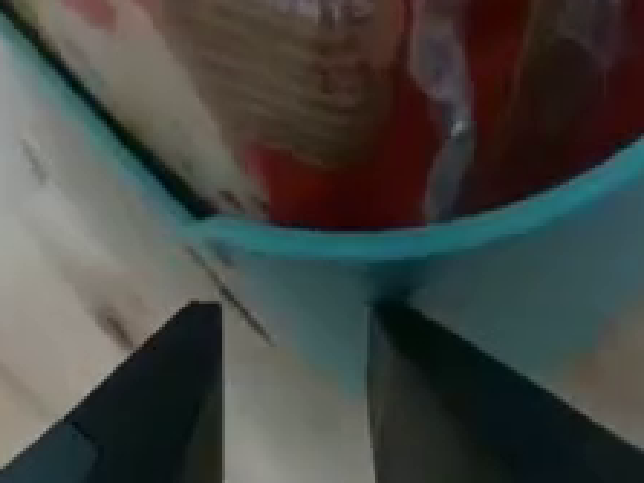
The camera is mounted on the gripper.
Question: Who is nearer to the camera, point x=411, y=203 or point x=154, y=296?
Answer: point x=411, y=203

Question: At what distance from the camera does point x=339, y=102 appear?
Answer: approx. 9.5 cm

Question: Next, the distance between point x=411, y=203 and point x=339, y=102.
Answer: approx. 1.8 cm

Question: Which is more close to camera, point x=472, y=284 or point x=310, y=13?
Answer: point x=310, y=13

